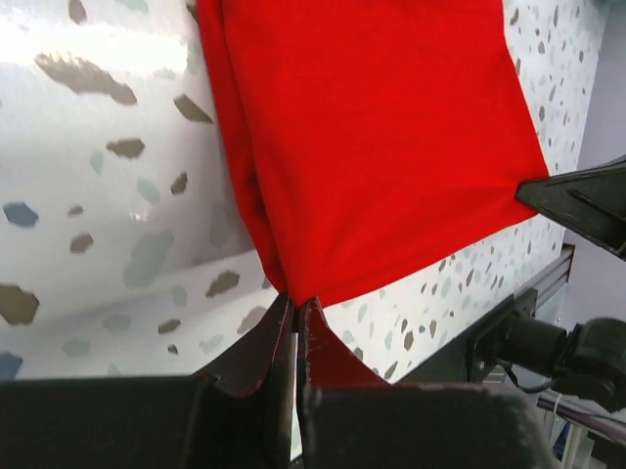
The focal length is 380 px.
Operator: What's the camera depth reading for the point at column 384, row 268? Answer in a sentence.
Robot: The point at column 384, row 268 lies at roughly 19.3 centimeters from the camera.
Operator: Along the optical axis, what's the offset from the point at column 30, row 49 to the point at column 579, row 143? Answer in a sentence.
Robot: The point at column 579, row 143 is more remote from the camera than the point at column 30, row 49 by 45.7 centimeters.
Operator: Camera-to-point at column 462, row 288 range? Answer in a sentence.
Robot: The range from the camera to the point at column 462, row 288 is 38.8 centimeters.
